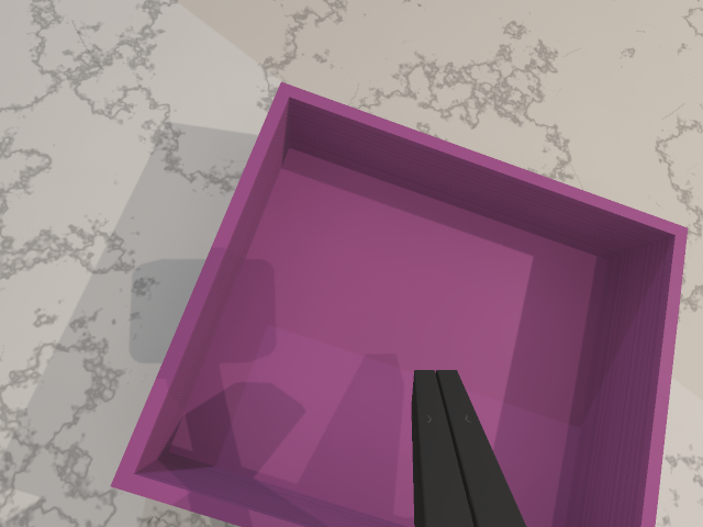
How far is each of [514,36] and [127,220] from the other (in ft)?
0.69

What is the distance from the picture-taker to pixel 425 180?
190 mm

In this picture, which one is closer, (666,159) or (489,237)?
(489,237)

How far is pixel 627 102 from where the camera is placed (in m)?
0.23

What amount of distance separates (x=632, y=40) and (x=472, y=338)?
19.2 cm

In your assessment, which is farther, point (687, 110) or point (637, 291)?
point (687, 110)

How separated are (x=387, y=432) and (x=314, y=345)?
44 mm

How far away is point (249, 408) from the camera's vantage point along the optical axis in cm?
17.1

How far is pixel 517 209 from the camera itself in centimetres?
18.8

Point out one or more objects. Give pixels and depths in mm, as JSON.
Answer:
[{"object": "tray", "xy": [390, 293], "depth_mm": 190}]

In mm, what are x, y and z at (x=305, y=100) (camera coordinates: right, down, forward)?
(-17, -59, 163)

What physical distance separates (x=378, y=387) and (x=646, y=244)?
123 millimetres

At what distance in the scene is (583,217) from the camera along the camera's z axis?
0.587ft

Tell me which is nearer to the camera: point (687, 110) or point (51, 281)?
point (51, 281)

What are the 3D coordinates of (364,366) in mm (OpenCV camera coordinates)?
(5, 41, 181)

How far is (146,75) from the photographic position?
0.20 metres

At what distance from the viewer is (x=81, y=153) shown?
19.0cm

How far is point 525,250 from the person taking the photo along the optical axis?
203 mm
